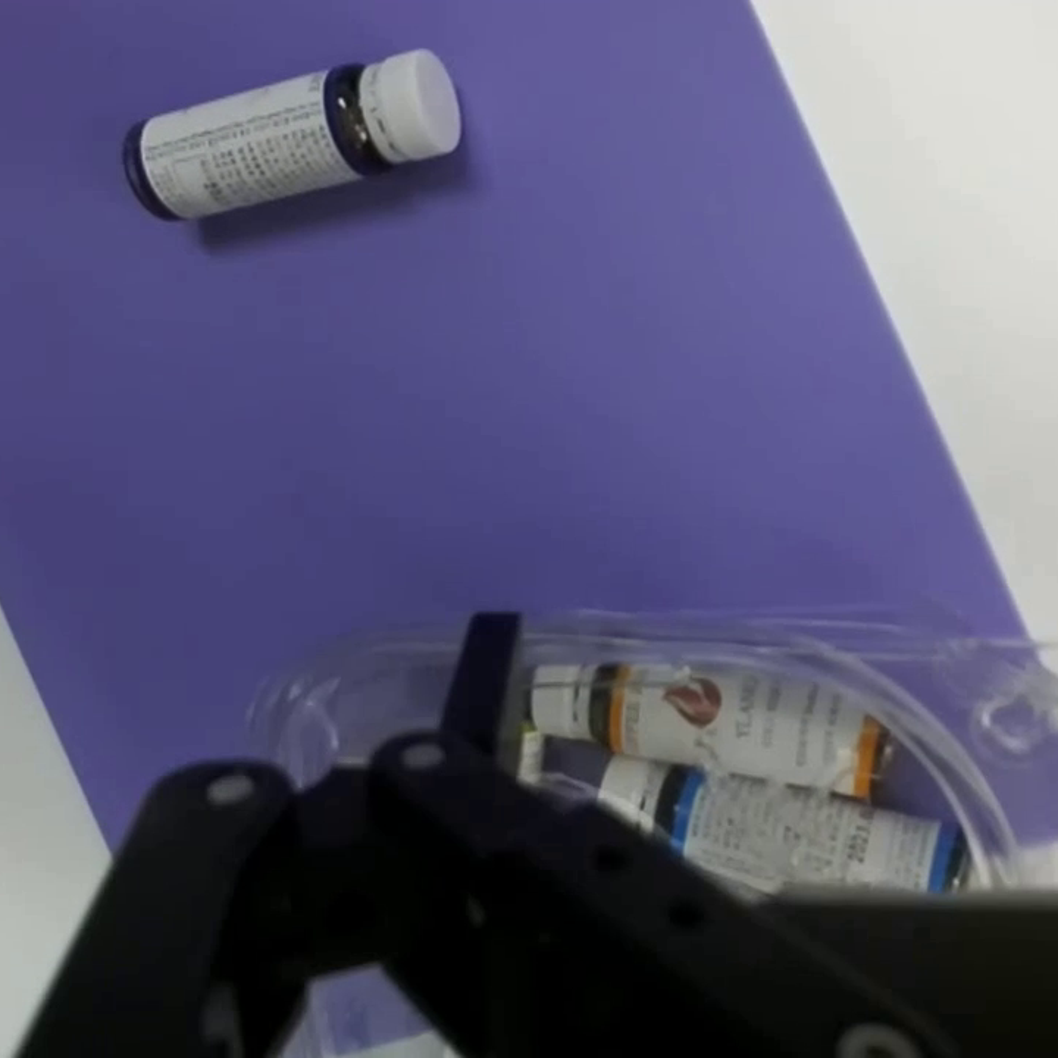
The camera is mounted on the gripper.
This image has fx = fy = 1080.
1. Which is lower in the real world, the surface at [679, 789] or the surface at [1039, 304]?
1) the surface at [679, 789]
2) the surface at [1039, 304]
2
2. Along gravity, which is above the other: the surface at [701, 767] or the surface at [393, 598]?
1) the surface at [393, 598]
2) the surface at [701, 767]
2
